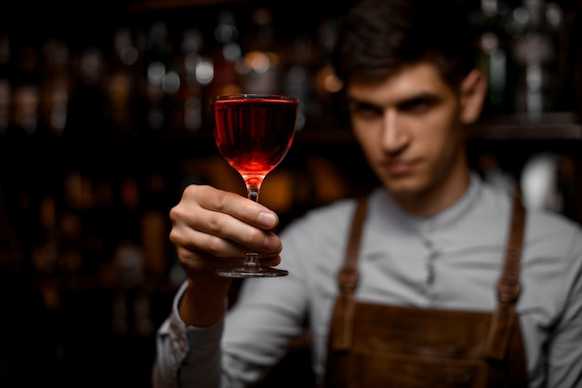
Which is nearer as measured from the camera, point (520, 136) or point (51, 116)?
point (520, 136)

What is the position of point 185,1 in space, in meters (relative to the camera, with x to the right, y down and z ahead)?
(-0.35, -0.63, 2.11)

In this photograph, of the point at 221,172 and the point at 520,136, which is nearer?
the point at 520,136

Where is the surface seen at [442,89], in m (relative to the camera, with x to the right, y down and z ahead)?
(0.32, -0.22, 1.38)

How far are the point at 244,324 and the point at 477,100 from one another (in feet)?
2.41

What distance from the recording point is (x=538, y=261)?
4.54 ft

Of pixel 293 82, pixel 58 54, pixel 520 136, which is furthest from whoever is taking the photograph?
pixel 58 54

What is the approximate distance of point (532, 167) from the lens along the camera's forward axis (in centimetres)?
203

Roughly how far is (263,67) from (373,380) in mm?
1113

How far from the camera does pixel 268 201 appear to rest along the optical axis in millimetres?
2346

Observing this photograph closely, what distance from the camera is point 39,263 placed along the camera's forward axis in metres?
2.42

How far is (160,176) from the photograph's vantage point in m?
2.47

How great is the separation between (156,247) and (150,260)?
0.06m

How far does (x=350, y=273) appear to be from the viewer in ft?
4.82

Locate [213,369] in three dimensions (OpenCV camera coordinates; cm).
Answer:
(-13, 30, 109)

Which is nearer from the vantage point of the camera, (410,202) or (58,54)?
(410,202)

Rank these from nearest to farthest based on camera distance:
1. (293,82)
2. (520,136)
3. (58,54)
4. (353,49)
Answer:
(353,49), (520,136), (293,82), (58,54)

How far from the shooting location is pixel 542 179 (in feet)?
6.60

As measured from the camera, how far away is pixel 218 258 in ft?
2.83

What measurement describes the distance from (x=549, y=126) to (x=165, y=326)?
1.13 meters

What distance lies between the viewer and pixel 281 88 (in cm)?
209

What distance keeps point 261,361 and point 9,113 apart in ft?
5.11

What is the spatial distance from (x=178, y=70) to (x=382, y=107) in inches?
44.3
